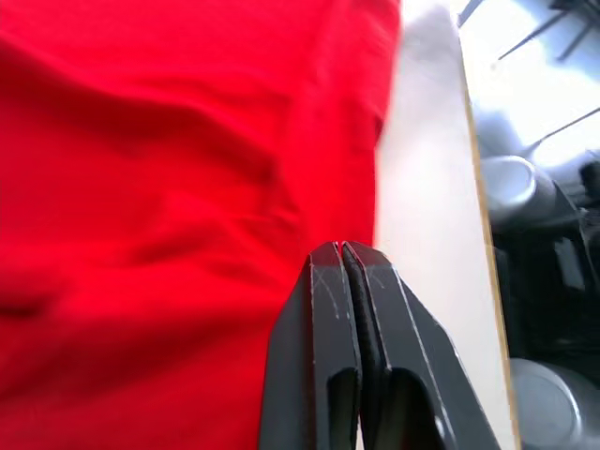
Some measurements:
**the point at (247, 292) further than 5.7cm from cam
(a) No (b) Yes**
b

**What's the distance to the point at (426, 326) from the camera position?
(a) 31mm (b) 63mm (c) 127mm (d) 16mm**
b

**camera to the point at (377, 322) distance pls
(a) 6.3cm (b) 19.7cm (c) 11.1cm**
a

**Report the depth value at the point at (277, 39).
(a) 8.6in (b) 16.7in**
a

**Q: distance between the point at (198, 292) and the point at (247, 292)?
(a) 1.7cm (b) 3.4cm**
a

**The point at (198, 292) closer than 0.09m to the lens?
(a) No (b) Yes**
a

